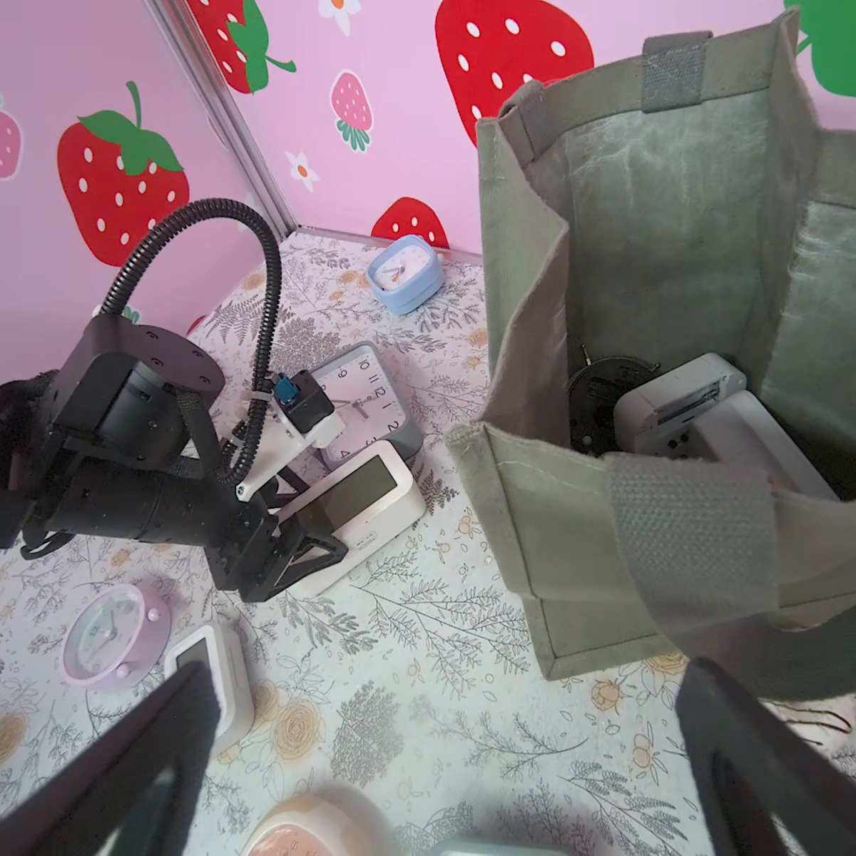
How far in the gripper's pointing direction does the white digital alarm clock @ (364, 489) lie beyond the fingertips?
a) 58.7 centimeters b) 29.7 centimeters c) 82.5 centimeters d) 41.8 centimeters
b) 29.7 centimeters
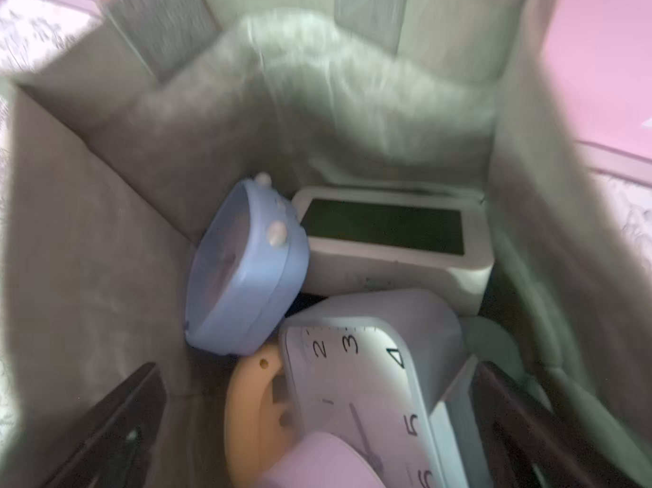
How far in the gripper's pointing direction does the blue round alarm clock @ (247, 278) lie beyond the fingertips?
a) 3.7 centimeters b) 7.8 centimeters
b) 7.8 centimeters
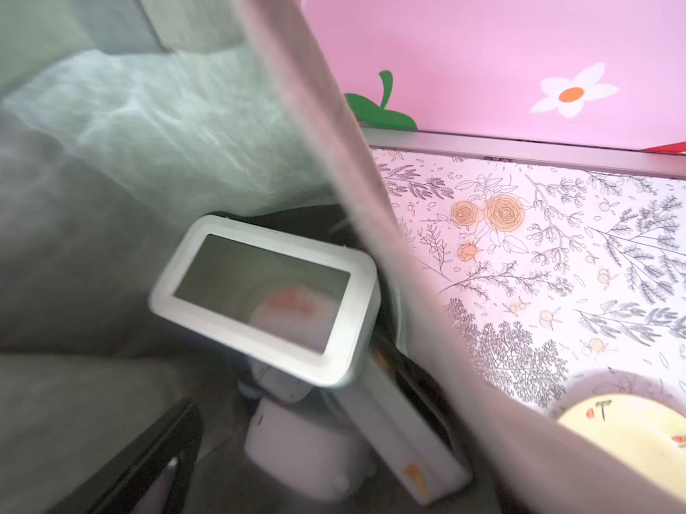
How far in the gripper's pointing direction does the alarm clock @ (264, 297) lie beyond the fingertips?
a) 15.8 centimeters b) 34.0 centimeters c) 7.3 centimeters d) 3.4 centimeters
c) 7.3 centimeters
